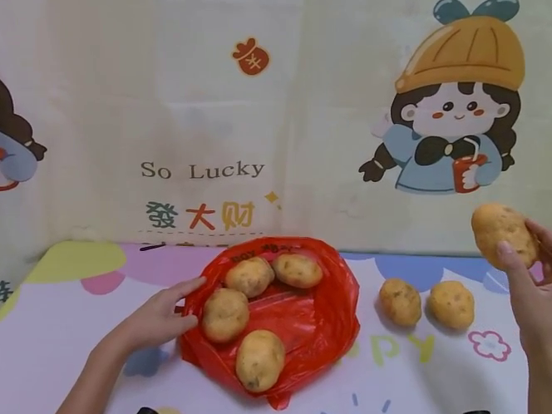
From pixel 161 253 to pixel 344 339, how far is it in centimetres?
38.2

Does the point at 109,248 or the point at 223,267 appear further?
the point at 109,248

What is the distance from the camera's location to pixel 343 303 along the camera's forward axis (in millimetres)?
605

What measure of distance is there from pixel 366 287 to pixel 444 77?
16.46 inches

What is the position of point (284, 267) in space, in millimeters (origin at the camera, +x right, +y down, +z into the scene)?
(16, 114, 666)

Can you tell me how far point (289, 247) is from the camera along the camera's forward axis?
0.684 m

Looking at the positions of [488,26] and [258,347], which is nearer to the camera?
[258,347]

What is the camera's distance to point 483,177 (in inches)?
27.95

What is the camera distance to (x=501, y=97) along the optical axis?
634 millimetres

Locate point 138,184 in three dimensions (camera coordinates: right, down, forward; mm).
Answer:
(-241, -44, 678)

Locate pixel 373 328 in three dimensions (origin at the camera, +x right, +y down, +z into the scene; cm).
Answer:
(15.4, 21.2, 61.6)

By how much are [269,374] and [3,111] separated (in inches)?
22.12

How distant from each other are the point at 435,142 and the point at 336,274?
31.4cm

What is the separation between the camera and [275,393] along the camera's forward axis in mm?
516

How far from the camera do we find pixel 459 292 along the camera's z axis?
627mm

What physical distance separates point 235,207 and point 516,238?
46.0 cm

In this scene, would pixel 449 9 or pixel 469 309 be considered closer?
pixel 449 9

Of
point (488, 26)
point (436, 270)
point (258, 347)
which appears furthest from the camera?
point (436, 270)

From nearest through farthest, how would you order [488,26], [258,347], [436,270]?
[258,347], [488,26], [436,270]

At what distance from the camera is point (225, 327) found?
1.834ft

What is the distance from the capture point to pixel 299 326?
0.616 m

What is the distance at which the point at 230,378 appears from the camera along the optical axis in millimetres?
509

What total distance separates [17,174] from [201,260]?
34.4cm
